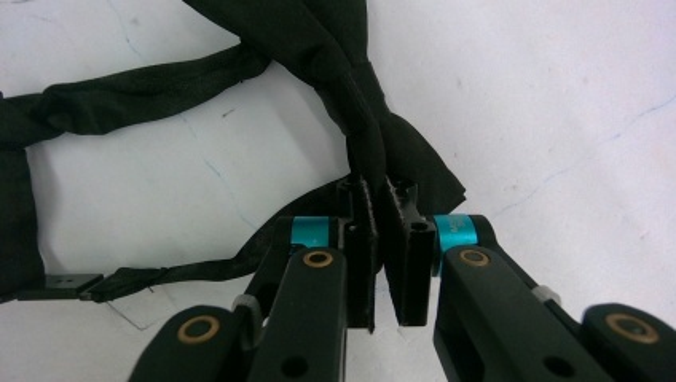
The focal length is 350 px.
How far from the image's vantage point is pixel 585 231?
0.394ft

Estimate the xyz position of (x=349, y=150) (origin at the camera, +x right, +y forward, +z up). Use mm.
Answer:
(3, 93, 11)

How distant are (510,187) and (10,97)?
156 mm

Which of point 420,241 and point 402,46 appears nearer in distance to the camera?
point 420,241

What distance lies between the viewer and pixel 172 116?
0.346 ft

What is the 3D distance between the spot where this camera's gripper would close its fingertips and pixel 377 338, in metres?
0.04

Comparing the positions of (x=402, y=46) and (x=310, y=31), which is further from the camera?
(x=402, y=46)

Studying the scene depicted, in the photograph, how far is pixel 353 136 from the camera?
89mm

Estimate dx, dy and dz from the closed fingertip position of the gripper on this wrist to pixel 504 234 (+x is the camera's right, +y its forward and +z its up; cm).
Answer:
(4.8, 0.5, -0.9)

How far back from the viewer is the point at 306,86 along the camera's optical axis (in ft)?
0.36

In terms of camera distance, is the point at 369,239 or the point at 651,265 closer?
the point at 369,239

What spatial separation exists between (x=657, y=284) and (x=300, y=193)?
13.1 centimetres

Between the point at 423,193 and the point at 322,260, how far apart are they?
0.04 meters

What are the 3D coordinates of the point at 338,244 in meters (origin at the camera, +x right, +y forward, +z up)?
(0.000, 0.079, -0.012)

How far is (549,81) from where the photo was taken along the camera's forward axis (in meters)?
0.12

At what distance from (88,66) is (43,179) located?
0.04 m

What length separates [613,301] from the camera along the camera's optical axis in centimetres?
12.2

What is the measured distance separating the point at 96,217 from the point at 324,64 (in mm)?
82

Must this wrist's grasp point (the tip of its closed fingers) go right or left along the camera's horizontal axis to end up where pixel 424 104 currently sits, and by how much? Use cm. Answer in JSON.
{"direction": "right", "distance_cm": 1.9}

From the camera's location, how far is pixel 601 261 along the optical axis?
0.12 meters

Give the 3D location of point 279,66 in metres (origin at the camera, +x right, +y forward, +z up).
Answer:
(-0.018, 0.108, 0.039)

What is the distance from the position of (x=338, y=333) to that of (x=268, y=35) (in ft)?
0.23

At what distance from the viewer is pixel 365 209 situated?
82 mm

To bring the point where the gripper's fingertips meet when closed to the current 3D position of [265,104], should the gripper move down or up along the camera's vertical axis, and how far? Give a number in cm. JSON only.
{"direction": "up", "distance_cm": 3.3}

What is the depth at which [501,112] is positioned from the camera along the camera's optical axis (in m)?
0.12
